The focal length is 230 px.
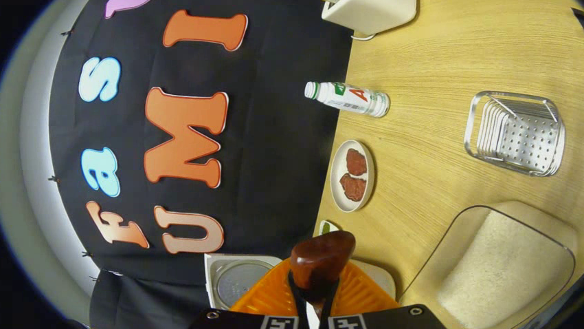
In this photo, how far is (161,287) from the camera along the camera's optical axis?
935 millimetres

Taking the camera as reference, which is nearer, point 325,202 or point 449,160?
point 449,160

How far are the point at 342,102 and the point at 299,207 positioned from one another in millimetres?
598

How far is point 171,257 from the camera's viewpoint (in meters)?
0.926

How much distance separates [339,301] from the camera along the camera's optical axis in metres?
0.084

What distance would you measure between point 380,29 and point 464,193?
43.3 cm

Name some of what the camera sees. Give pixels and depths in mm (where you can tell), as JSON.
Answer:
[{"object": "dark wooden spoon", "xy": [321, 258], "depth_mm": 93}, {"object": "pale wooden table", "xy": [453, 44], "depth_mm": 233}, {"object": "wire-and-perforated-steel chopstick holder", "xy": [515, 133]}]

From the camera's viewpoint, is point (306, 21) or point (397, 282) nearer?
point (397, 282)

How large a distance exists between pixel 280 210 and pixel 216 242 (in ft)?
1.215

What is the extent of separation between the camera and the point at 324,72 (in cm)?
69.8

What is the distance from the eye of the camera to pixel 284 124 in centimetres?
74.7

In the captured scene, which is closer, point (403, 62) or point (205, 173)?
point (403, 62)

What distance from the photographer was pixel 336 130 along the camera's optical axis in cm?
73.0

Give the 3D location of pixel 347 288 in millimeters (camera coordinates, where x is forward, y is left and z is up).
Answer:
(96, -27, -74)

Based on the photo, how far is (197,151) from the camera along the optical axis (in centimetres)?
72.0

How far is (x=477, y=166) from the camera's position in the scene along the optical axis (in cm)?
22.0

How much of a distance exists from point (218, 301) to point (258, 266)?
0.179 metres

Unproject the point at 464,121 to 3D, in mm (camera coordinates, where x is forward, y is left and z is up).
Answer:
(243, -250, 71)
